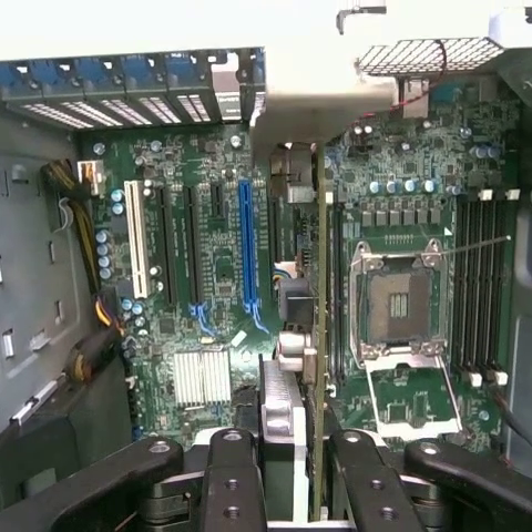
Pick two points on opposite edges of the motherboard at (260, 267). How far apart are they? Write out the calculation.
Physical size ≈ 31.9 cm
Edges: (99, 267), (511, 267)
Size in the image = 511 − 99 = 412 px
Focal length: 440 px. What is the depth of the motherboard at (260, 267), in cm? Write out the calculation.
Distance = focal length × physical size / size in the image = 440 × 31.9 / 412 = 34.1 cm
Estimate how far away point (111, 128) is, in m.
0.310
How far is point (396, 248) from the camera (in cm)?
33.7
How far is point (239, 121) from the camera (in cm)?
31.4
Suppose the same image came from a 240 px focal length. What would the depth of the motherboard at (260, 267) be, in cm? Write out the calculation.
Distance = focal length × physical size / size in the image = 240 × 31.9 / 412 = 18.6 cm
